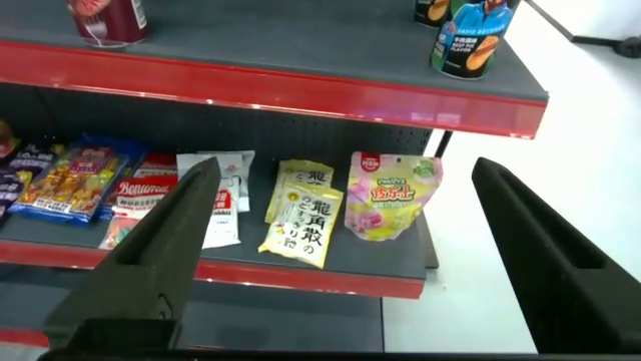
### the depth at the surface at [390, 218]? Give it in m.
About 0.671 meters.

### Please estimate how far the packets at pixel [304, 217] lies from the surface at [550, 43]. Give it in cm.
About 286.3 centimeters.

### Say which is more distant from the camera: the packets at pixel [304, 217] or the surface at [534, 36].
The surface at [534, 36].

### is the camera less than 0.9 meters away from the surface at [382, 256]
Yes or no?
Yes.

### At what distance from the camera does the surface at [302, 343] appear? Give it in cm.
About 94.9 centimeters.

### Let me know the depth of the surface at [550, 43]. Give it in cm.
About 259.8 centimeters.

